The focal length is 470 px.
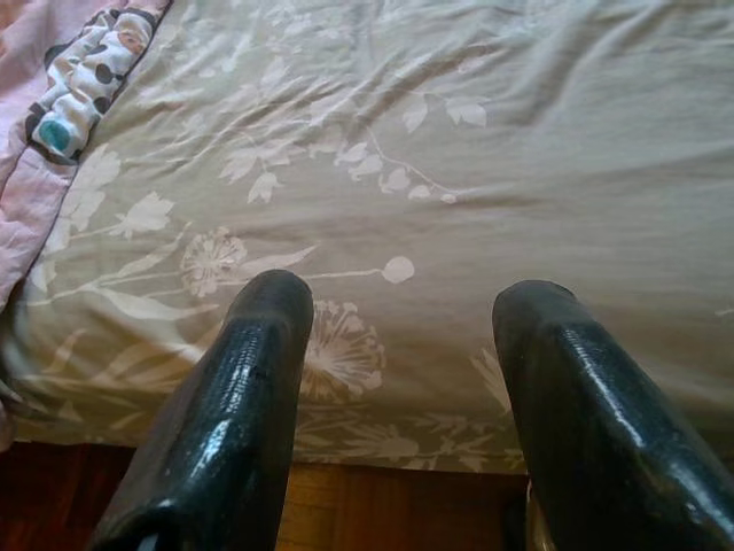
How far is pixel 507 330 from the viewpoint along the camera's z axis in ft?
0.306

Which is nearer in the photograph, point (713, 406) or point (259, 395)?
point (259, 395)

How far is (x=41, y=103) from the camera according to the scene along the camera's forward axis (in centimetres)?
45.0

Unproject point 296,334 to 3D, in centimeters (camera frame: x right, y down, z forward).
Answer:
(-1.3, 1.1, 8.3)

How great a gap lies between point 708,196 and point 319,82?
324 mm

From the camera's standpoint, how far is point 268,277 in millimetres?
99

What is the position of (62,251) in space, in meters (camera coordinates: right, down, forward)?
(-0.263, -0.020, 0.396)

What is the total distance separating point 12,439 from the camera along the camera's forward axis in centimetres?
40.4

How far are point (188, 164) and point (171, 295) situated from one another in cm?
12.8

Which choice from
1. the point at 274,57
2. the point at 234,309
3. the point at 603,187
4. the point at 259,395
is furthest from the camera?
the point at 274,57

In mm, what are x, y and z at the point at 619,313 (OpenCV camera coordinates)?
(156, 24, 280)

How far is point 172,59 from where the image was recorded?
1.607ft

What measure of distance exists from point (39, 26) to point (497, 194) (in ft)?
1.737

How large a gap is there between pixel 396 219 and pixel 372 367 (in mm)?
109

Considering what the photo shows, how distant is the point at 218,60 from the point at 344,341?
0.341m

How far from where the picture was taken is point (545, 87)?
0.365m

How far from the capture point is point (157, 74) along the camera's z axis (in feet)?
1.583

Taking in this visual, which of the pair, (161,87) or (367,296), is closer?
(367,296)

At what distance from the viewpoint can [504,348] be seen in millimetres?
97

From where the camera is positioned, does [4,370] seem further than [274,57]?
No

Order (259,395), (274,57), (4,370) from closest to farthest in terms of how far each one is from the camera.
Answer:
1. (259,395)
2. (4,370)
3. (274,57)

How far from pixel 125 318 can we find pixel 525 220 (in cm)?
31.1

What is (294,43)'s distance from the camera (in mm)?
464
